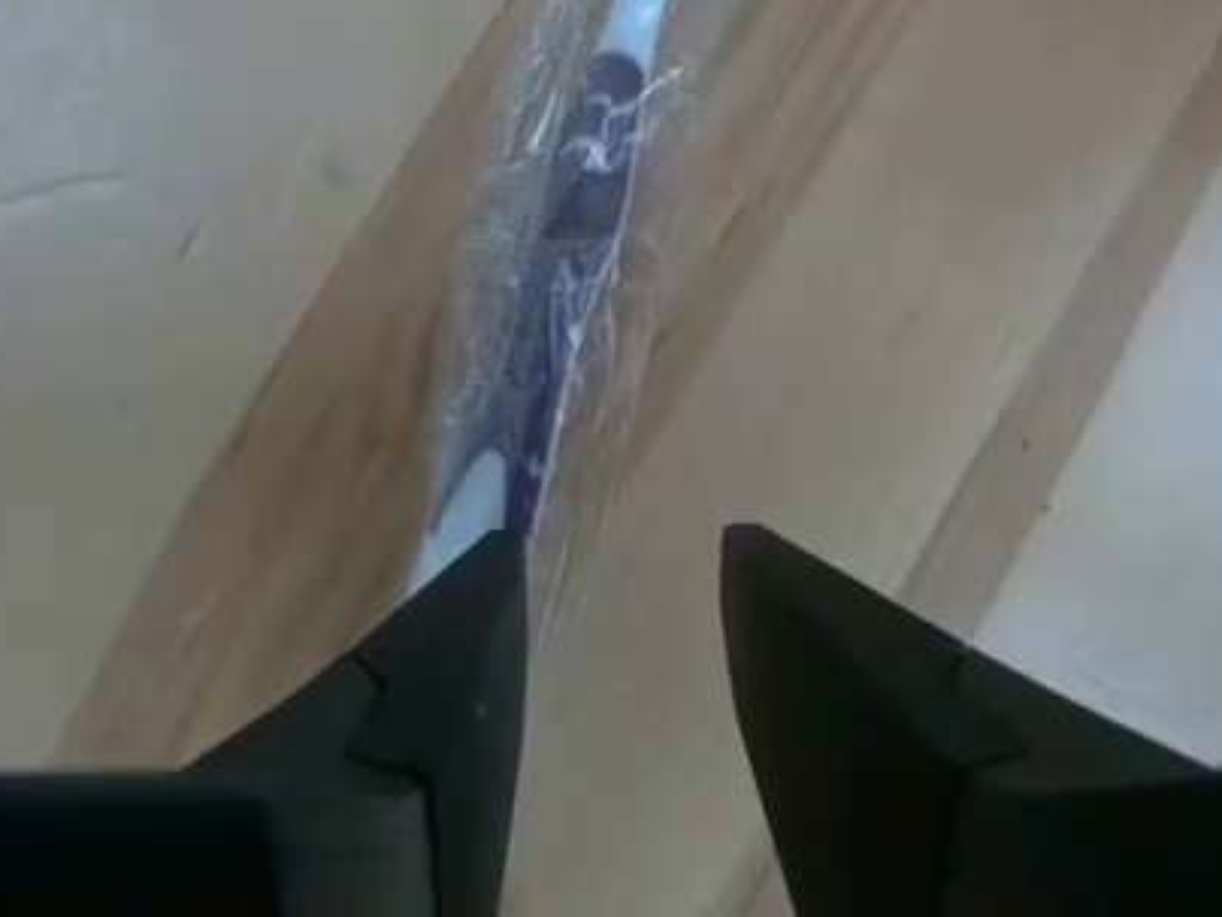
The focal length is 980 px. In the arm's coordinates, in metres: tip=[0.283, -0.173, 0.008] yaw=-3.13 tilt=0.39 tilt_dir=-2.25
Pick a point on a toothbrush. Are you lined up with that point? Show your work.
Toothbrush: at (494, 497)
Going straight down, the gripper lands at: (590, 524)
Gap right in the picture: about -0.013 m
Gap up in the picture: about 0.004 m
Picture right, in the arm's axes = (cos(yaw), sin(yaw)) = (cos(-3.13), sin(-3.13)) = (-1.000, -0.012)
Picture up, in the arm's axes = (-sin(yaw), cos(yaw)) = (0.012, -1.000)
Move = gap right * picture right + gap up * picture up = -0.013 * (-1.000, -0.012) + 0.004 * (0.012, -1.000) = (0.013, -0.004) m
New position = tip + move = (0.283, -0.173) + (0.013, -0.004) = (0.296, -0.177) m
Length of the move = sqrt(0.013^2 + (-0.004)^2) = 0.014 m
Lined up (within 0.02 m)? 0.014 < 0.02, so yes
